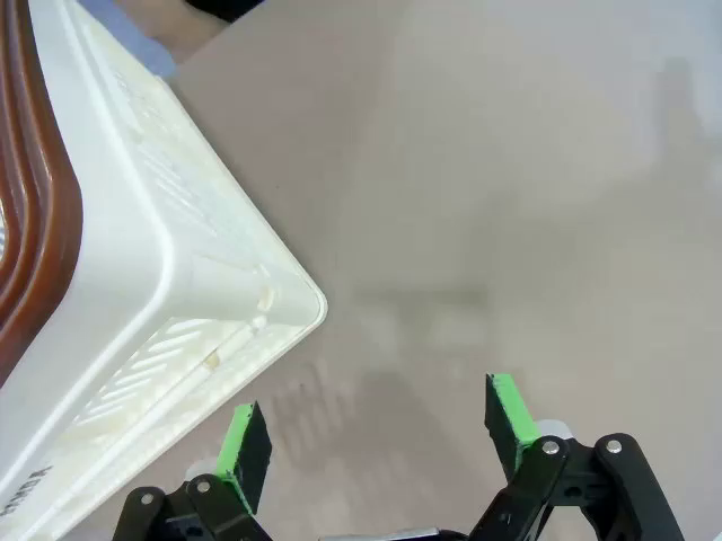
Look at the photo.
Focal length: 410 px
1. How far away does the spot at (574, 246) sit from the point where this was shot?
About 238 millimetres
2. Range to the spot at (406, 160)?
About 261 millimetres
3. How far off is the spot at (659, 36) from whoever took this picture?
About 243 millimetres
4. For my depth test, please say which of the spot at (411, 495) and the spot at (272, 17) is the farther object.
The spot at (272, 17)
